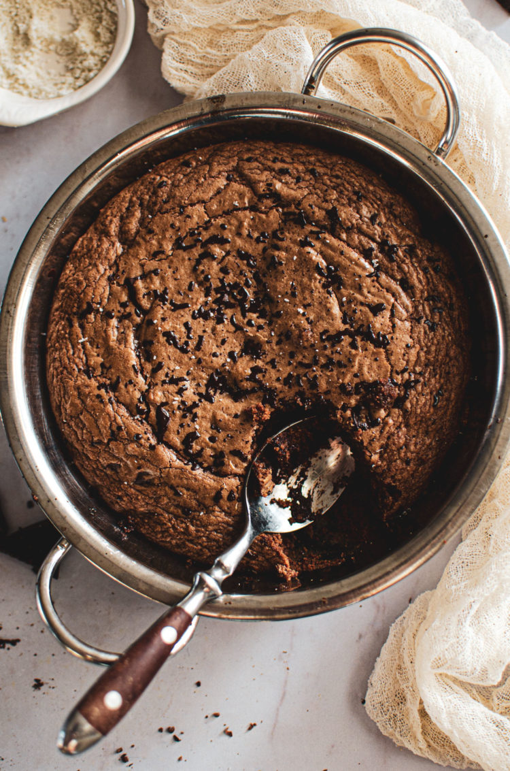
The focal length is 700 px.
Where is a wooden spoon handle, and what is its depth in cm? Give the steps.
Location: (123, 682)
Endpoints: (63, 751), (185, 610)
Apparent size = √((185 − 63)² + (751 − 610)²) = 186 px
Physical size ≈ 8.0 cm
Distance = focal length × physical size / apparent size = 700 × 8.0 / 186 = 30.1 cm
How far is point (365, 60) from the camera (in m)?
0.43
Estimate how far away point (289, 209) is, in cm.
38.2
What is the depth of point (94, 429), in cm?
38.2
